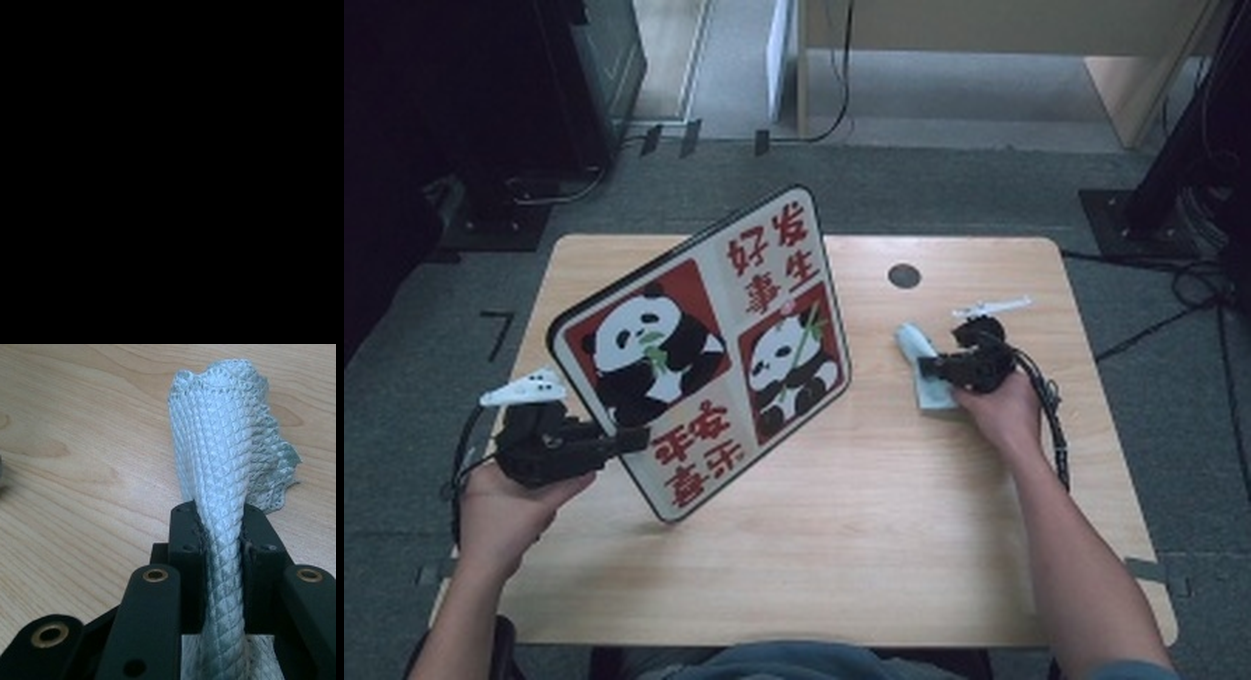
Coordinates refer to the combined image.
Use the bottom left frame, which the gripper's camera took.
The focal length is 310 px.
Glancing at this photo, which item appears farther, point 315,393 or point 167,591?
point 315,393

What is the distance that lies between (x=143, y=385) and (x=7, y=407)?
0.08m

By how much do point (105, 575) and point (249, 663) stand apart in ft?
0.22

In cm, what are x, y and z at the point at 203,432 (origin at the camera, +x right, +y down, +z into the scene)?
(1.1, -2.4, 9.2)

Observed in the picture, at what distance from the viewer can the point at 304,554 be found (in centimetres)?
10.4

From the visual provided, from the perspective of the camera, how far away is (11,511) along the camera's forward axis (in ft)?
0.50

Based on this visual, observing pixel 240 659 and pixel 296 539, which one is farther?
pixel 296 539

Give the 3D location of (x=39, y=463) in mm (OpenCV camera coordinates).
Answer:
(-64, -24, 158)

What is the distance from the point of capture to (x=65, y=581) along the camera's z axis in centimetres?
12.8

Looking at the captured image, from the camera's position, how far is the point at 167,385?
15.3cm

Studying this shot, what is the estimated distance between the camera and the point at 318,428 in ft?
0.39

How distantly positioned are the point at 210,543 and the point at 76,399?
126mm

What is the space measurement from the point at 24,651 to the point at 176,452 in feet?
0.24

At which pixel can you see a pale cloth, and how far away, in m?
(230, 462), 0.087 m

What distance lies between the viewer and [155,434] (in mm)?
143

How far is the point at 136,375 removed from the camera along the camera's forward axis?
16.2 cm

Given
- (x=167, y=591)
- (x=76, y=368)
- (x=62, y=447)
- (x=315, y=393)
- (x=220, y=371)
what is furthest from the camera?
(x=76, y=368)

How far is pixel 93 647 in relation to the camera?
6.2cm
